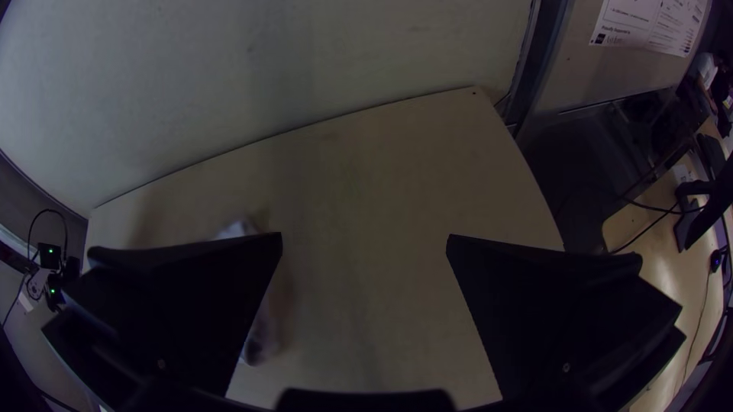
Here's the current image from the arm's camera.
The depth of the t-shirt located at (260, 339) is 0.306 m.
The estimated depth of the point at (446, 296) from the camera is 0.308 m.
Ranking the point at (241, 164) and the point at (348, 275) by depth, the farther comes out as the point at (241, 164).
The Euclidean distance from the point at (431, 215) to the t-shirt located at (260, 339) measures 0.315 m.
